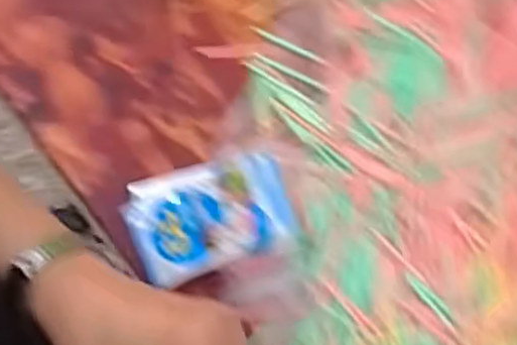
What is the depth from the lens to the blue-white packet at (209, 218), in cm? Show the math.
Opposite edges: (132, 241), (286, 190)
True size parallel to the image plane ≈ 12.0 cm
Size in the image = √((286 − 132)² + (241 − 190)²) = 162 px
Focal length ≈ 660 px
Depth = focal length × true size / size in the image = 660 × 12.0 / 162 = 48.9 cm
